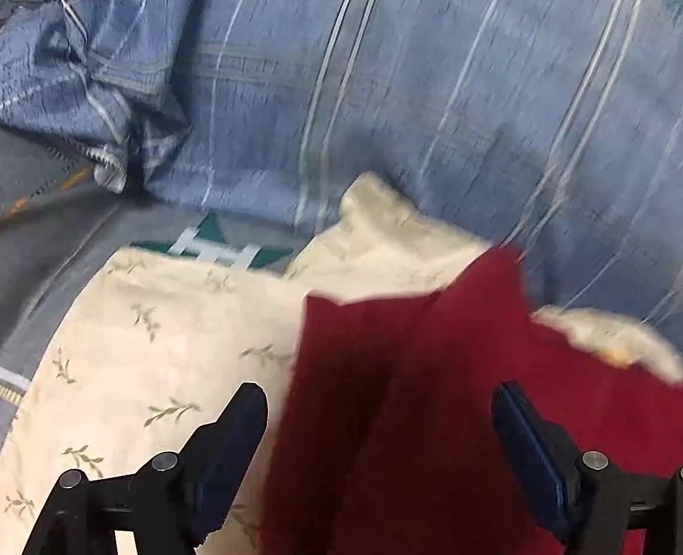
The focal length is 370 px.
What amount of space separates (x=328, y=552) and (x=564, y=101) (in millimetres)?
243

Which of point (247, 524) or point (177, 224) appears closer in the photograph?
point (247, 524)

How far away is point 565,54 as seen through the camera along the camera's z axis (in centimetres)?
15.0

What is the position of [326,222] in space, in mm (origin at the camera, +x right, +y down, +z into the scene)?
(-10, -36, 238)

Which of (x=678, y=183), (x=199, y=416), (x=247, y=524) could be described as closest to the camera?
(x=247, y=524)

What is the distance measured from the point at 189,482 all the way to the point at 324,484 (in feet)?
0.20

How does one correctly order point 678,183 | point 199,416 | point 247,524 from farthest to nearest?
point 678,183, point 199,416, point 247,524

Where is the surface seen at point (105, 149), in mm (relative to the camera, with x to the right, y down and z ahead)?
(-150, -80, 185)

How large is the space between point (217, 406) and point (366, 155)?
0.498 ft

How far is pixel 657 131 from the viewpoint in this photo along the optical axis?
0.15 m

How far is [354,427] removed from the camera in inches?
4.88

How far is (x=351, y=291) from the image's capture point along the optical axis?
20.1 cm

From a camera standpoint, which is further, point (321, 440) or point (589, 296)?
point (589, 296)

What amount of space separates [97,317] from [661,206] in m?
0.35

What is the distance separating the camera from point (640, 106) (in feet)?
0.49

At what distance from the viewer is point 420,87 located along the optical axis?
177mm

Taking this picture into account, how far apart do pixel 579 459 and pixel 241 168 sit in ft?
0.78

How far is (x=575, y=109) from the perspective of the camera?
0.16 meters

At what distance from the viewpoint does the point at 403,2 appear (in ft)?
0.52

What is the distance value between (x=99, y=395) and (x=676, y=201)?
1.157 ft

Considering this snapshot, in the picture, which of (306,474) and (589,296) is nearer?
(306,474)

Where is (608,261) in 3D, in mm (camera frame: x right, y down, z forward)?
(175, -12, 194)

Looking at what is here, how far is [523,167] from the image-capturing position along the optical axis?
183mm
